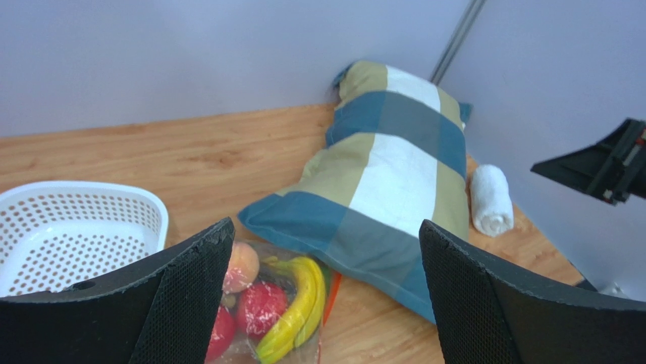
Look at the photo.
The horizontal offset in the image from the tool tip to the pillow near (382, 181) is 9.2 cm right.
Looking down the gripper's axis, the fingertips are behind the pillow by 28.4 cm.
